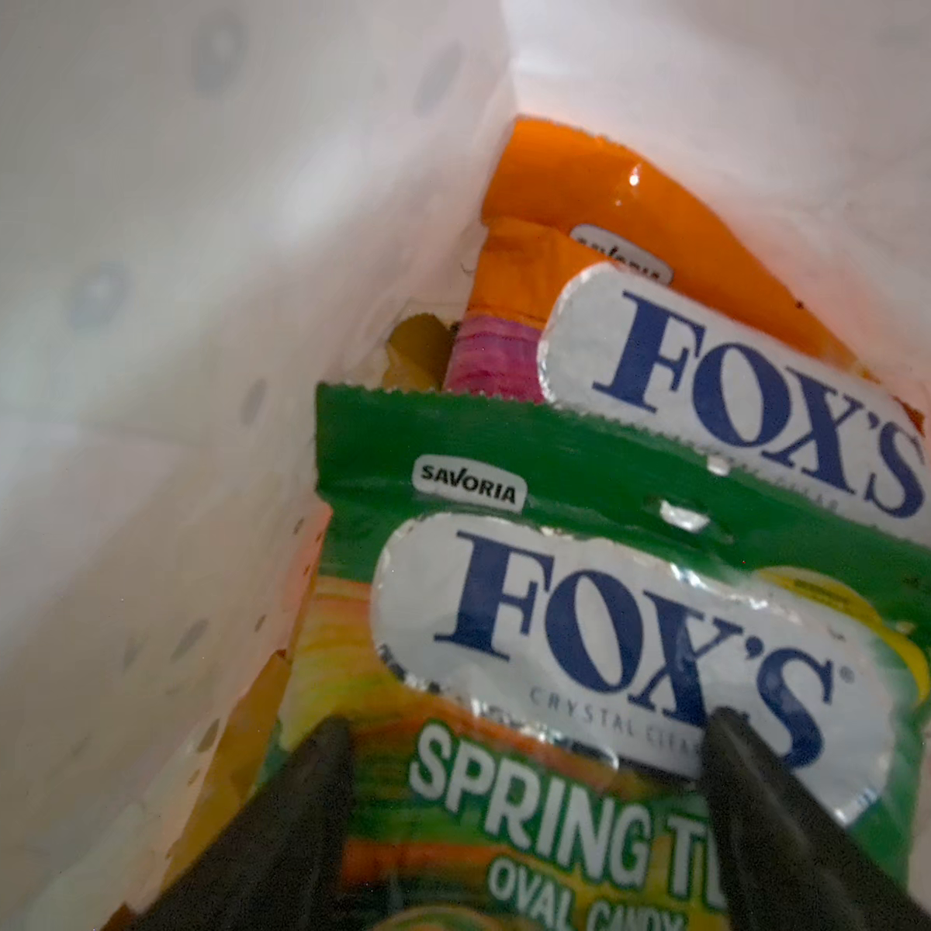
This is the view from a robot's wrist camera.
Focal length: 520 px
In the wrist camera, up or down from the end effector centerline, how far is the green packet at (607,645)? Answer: 0.017 metres up.
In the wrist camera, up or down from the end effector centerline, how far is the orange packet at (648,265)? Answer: 0.069 metres up.
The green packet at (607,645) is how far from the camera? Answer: 0.091 metres.
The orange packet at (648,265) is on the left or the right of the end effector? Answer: Right.
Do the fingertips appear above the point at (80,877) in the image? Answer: Yes.
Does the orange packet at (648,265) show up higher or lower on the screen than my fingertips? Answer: Higher.
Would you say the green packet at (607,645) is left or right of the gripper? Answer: Right.
